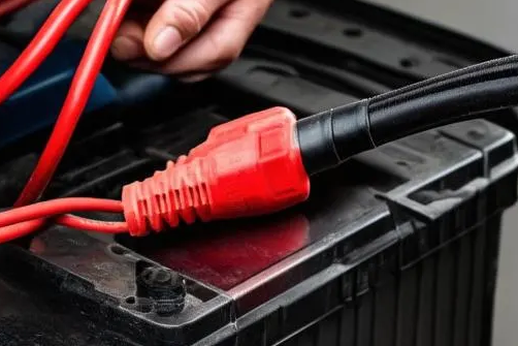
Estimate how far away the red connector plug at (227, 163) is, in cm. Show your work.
Edges: (121, 194), (301, 154)
True size ~ 9.2 cm
Size in the image = sqrt((301 - 121)**2 + (194 - 154)**2) = 184 px
Focal length ~ 2470 px
Distance from the camera = focal length * true size / size in the image = 2470 * 9.2 / 184 = 123.5 cm
